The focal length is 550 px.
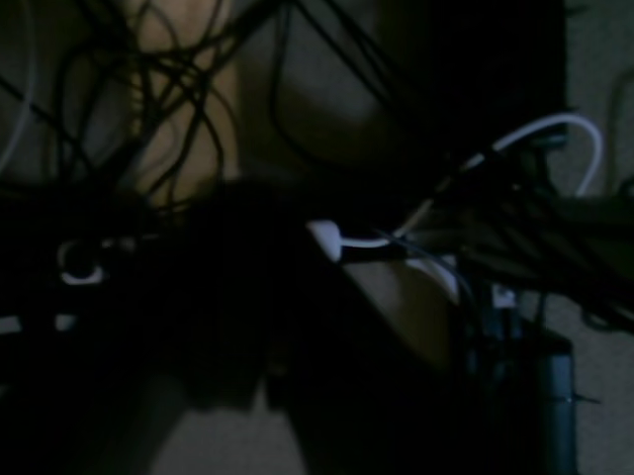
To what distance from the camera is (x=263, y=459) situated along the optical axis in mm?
717

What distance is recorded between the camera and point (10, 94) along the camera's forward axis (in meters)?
0.663

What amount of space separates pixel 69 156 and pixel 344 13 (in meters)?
0.384

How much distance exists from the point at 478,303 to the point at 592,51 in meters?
0.327

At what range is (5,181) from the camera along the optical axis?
67.7 centimetres

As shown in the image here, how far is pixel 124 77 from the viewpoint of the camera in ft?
2.197

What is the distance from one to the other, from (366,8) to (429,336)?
1.322 ft

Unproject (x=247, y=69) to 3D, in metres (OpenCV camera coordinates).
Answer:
(-0.088, -0.206, 0.673)

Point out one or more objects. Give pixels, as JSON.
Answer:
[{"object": "white cable", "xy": [591, 130]}]

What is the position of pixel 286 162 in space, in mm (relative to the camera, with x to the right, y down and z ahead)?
(-40, -92, 681)

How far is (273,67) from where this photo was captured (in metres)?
0.674

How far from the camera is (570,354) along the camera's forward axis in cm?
65.0

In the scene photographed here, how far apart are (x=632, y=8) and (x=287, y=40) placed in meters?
0.397

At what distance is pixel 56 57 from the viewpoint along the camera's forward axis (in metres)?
0.664

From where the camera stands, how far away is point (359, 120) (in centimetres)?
68.0
